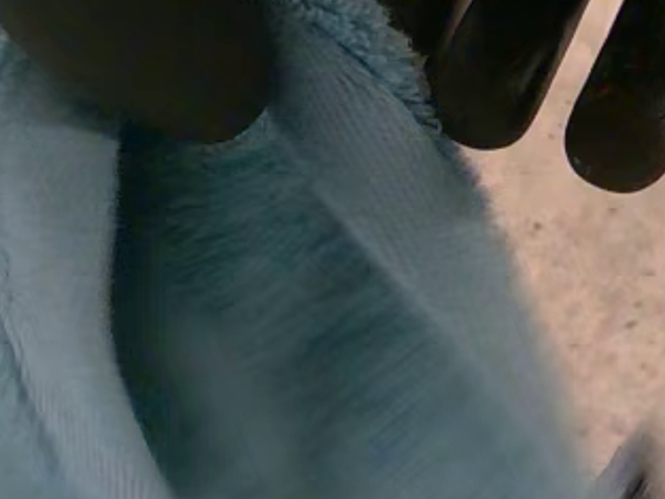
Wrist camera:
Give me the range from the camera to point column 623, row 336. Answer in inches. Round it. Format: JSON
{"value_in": 24}
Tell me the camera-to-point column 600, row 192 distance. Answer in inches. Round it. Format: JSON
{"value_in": 24}
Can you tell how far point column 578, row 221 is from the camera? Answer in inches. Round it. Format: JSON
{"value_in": 24}
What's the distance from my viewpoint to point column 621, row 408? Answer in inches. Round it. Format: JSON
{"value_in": 24}
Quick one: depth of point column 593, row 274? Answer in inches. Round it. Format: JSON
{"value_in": 24}
